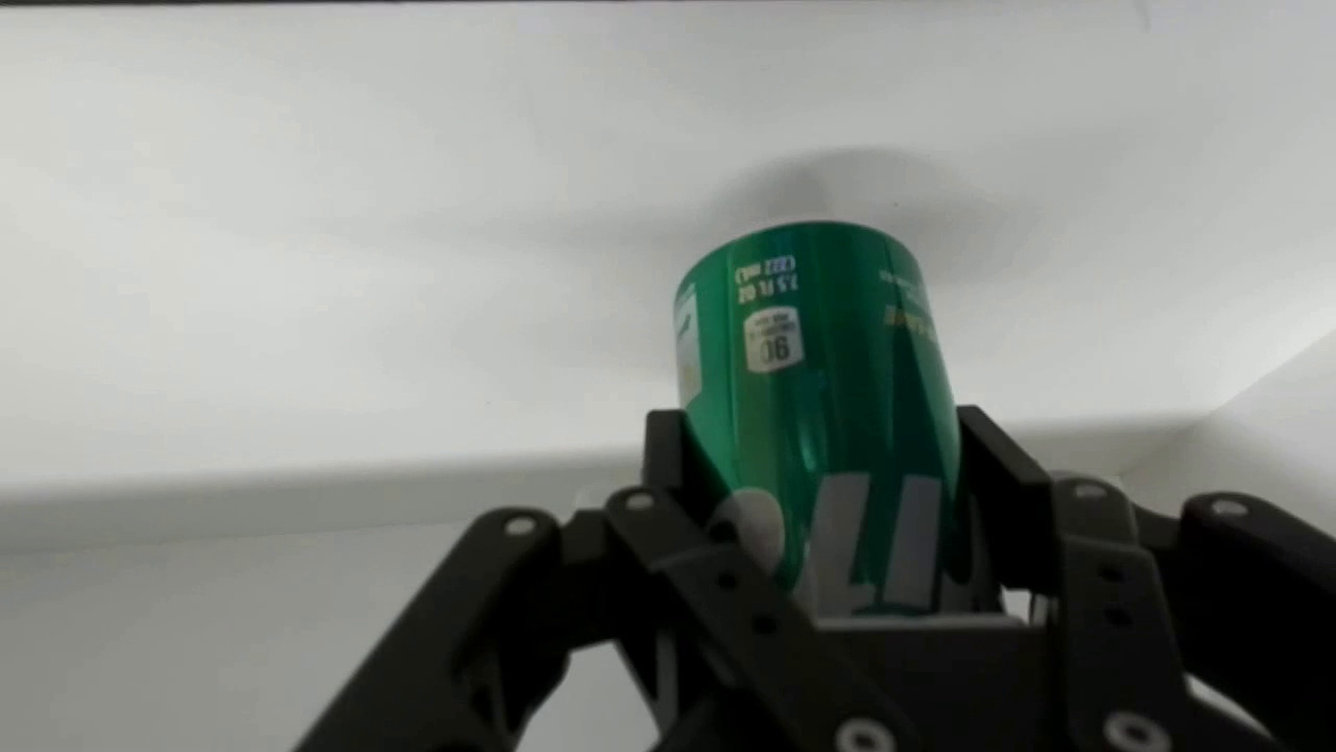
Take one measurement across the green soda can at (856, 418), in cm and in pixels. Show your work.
Real size ≈ 4.8 cm
Edge pixels: (706, 457), (950, 394)
Size in the image = √((950 − 706)² + (457 − 394)²) = 252 px
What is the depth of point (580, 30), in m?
0.177
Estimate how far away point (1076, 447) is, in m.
0.410
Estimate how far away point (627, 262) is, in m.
0.249
